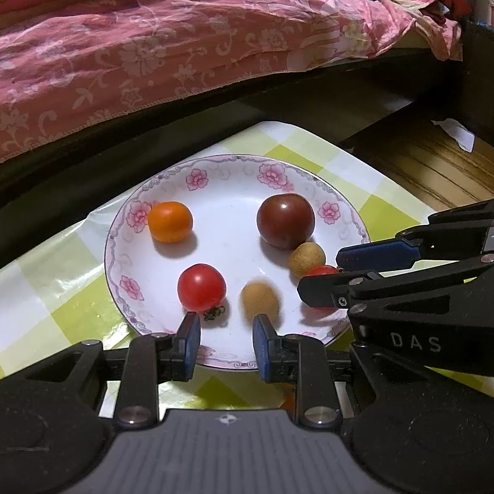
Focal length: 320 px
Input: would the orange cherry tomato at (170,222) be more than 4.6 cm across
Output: no
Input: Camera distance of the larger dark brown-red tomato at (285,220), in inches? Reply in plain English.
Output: The depth of the larger dark brown-red tomato at (285,220) is 8.3 in.
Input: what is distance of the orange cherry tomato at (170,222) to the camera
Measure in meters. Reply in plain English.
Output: Along the camera's viewing axis, the orange cherry tomato at (170,222) is 0.220 m out.
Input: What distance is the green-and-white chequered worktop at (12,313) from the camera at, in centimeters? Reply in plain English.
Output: Relative to the camera, the green-and-white chequered worktop at (12,313) sits at a depth of 19.3 cm.
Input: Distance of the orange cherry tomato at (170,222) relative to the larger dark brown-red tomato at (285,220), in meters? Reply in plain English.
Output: From the larger dark brown-red tomato at (285,220) to the orange cherry tomato at (170,222) it is 0.080 m.
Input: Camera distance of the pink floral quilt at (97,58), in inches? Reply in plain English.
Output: In camera coordinates, the pink floral quilt at (97,58) has a depth of 7.9 in.
